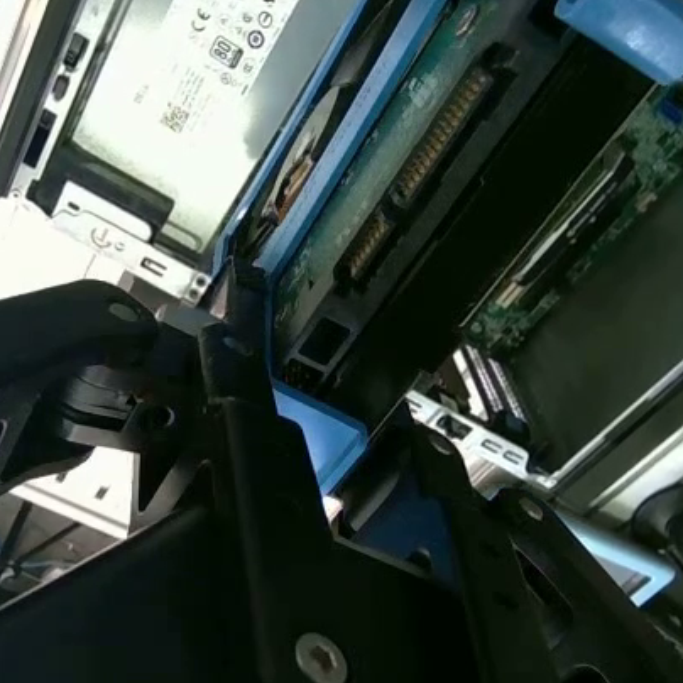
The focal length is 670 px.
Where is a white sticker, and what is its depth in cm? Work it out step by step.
Pixel: (225, 16)
Endpoints: (165, 19), (260, 70)
Size in pixels = sqrt((260 - 165)**2 + (70 - 19)**2) = 108 px
Real size ~ 4.3 cm
Distance = focal length * real size / size in pixels = 670 * 4.3 / 108 = 26.7 cm
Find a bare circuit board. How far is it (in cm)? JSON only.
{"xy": [677, 129], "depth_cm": 41.2}
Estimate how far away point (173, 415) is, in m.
0.112
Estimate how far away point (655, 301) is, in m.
0.381
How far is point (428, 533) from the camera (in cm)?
10.2
